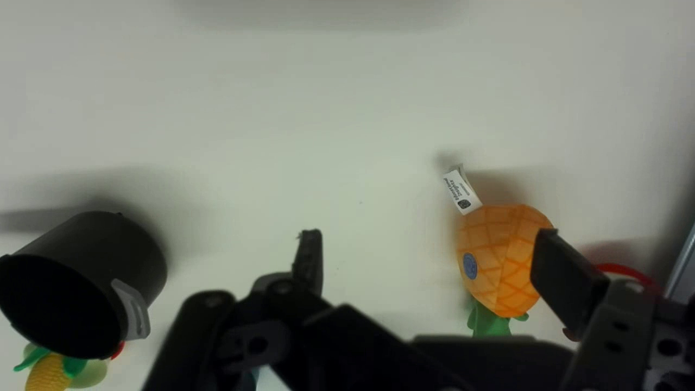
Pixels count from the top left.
Q: In this image, which is closer: the spot at pixel column 86, row 28 or the spot at pixel column 143, row 224?
A: The spot at pixel column 86, row 28.
Q: In this image, which is closer: the spot at pixel column 370, row 246 or the spot at pixel column 165, row 109?
A: The spot at pixel column 165, row 109.
Q: Please tell me the depth of the spot at pixel column 460, row 146 as seen from the camera.
A: About 35.3 cm.
Q: From the camera, how far is the spot at pixel column 429, row 182?
A: About 36.8 cm.
